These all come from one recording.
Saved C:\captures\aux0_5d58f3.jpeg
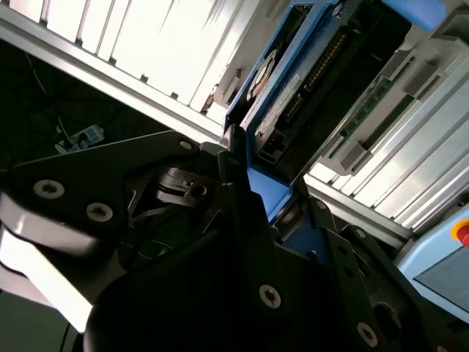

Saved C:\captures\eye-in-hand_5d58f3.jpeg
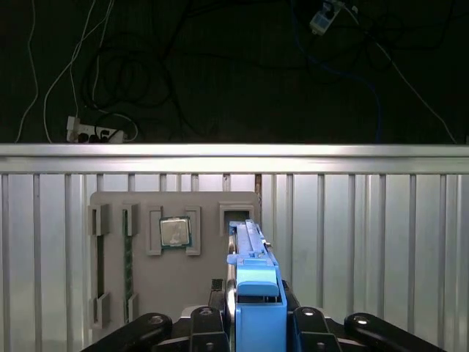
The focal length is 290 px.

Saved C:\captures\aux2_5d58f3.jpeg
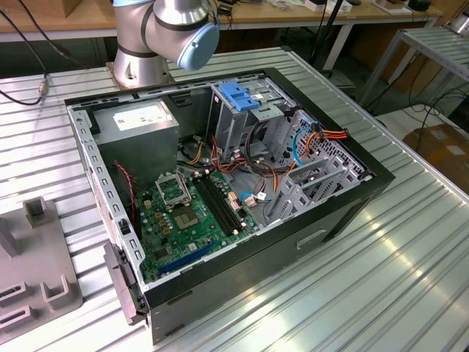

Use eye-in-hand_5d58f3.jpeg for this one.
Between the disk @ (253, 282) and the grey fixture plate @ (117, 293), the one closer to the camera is the disk.
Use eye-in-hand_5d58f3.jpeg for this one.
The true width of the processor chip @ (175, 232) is 3 cm.
